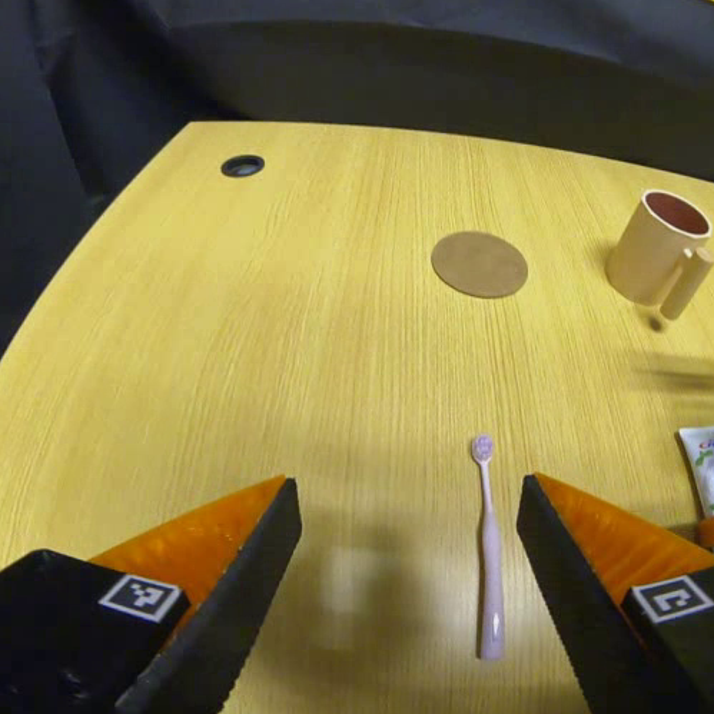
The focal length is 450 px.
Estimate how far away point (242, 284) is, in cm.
30.2
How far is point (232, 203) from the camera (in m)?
0.37
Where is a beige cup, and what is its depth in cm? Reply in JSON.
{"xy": [657, 252], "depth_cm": 29.9}
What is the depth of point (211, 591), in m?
0.07
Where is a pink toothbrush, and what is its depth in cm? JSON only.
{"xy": [487, 545], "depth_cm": 19.3}
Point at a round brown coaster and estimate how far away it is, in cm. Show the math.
Location: (480, 263)
Edges: (435, 243), (521, 286)
Span in the image = √((521 - 435)² + (286 - 243)²) = 96 px
Real span ≈ 7.7 cm
Distance from the camera = focal length · real span / span in the image = 450 · 7.7 / 96 = 36.1 cm
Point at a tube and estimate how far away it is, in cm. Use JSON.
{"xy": [711, 468], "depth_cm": 21.3}
